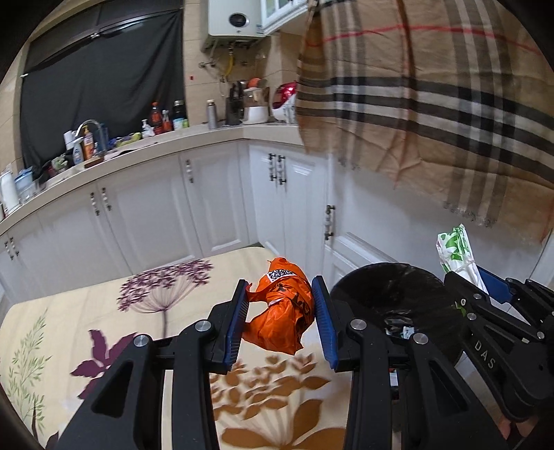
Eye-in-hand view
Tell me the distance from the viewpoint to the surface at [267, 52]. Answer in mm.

1068 mm

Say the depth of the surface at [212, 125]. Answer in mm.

1269 mm

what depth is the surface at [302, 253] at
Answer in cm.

87.2 cm

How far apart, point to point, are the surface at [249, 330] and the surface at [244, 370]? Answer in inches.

4.8 in

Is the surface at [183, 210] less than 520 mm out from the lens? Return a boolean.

False

